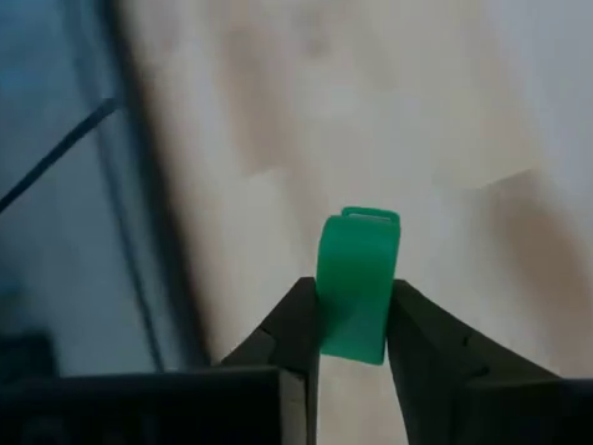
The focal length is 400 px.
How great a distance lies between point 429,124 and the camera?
188mm

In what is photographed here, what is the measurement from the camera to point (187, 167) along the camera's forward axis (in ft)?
0.96

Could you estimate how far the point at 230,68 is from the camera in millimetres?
263

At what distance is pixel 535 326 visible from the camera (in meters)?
0.16

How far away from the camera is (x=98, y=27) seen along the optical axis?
1.060ft

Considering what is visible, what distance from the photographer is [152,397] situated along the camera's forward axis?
3.6cm

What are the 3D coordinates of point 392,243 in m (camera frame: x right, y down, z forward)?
(0.022, 0.005, 0.090)

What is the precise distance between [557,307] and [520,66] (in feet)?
0.34

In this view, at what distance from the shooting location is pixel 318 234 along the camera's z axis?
0.23m

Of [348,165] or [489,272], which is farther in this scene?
[348,165]

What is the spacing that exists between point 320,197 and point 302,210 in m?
0.01

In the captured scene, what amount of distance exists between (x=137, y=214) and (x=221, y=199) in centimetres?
7.4

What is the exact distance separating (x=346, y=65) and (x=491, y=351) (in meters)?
0.18

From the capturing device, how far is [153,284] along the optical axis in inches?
11.69

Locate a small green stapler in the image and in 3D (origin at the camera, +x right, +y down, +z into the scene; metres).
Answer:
(358, 287), at (0.014, 0.015, 0.091)

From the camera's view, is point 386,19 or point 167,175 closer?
point 386,19

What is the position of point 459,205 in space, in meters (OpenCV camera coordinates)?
(0.075, -0.008, 0.181)

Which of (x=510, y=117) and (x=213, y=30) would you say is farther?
(x=213, y=30)
